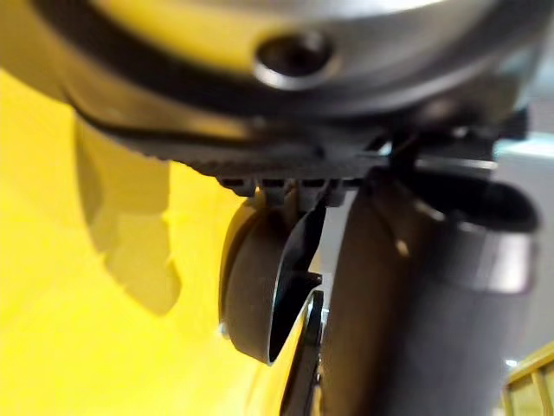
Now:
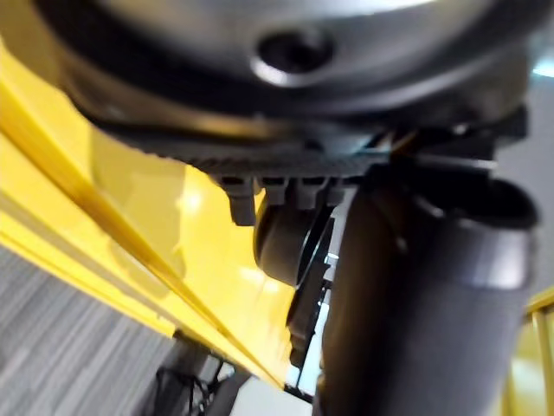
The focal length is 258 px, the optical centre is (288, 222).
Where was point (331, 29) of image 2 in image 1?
on the gripper
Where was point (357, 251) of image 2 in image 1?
on the gripper
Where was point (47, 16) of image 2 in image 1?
on the gripper
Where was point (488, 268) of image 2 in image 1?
moved
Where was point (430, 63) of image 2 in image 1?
on the gripper
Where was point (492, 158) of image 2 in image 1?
on the gripper
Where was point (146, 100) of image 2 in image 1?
on the gripper
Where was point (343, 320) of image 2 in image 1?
on the gripper
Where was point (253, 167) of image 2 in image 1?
on the gripper
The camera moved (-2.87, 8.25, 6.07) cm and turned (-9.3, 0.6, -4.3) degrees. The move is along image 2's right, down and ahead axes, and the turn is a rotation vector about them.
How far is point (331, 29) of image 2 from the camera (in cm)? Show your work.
In image 1: it moves with the camera, so can't triangulate
Depth by eye ≈ 4.0 cm
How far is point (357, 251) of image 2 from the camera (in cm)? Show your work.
In image 1: it moves with the camera, so can't triangulate
Depth by eye ≈ 6.1 cm
